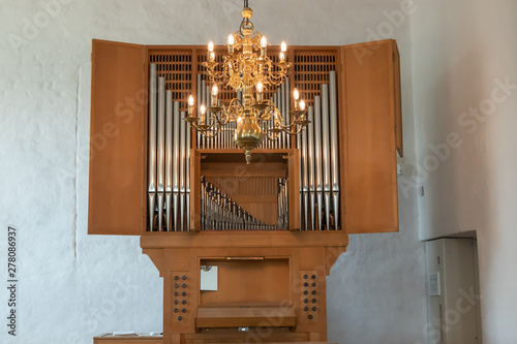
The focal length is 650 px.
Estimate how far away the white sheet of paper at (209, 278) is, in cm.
763.7
